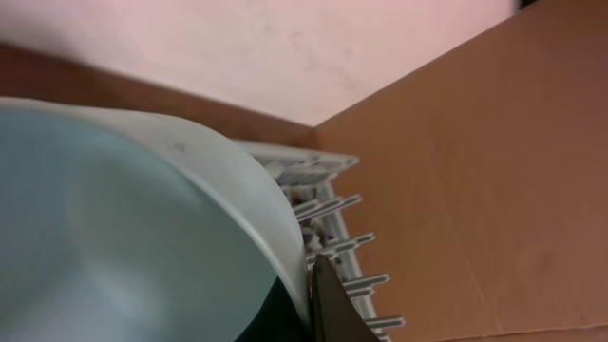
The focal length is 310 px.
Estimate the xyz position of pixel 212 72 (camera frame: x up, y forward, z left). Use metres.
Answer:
(0.112, 0.355, 0.102)

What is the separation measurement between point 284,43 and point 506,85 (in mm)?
327

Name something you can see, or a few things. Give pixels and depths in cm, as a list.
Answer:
- light blue bowl (113, 248): 13.6 cm

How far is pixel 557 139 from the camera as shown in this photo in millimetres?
403

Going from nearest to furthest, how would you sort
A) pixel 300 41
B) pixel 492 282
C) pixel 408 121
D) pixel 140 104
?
1. pixel 140 104
2. pixel 300 41
3. pixel 492 282
4. pixel 408 121

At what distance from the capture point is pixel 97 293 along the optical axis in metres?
0.135

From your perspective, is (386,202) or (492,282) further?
(386,202)

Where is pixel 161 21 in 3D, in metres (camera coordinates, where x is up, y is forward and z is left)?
(0.129, 0.267, 0.121)

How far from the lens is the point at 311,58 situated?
39.3 centimetres

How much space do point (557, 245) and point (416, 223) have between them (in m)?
0.174

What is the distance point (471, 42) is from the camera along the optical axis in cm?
46.7

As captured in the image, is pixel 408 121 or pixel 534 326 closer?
pixel 534 326

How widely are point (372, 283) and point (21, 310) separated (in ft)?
1.122

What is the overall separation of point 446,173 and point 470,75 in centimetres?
15.3

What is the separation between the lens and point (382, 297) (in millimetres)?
505

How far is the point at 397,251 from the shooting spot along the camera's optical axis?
1.629ft

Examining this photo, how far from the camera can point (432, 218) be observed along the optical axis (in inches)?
18.64

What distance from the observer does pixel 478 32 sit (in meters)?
0.459
